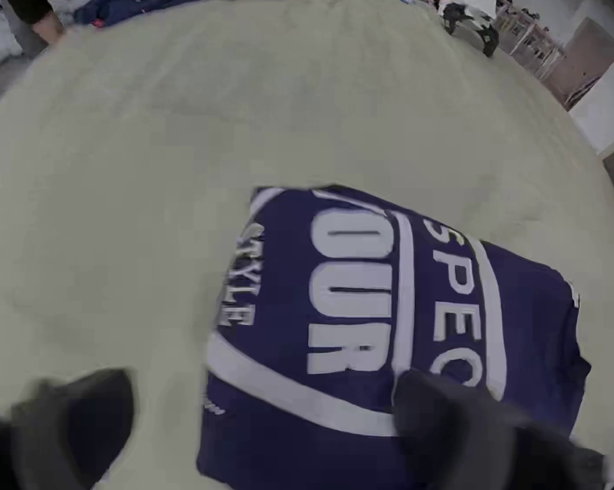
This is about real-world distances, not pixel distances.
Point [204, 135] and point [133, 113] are 0.082 m apart.
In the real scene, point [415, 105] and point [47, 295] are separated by 0.356 m, point to point.
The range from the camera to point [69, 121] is 0.154 m.
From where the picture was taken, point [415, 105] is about 0.208 m away.
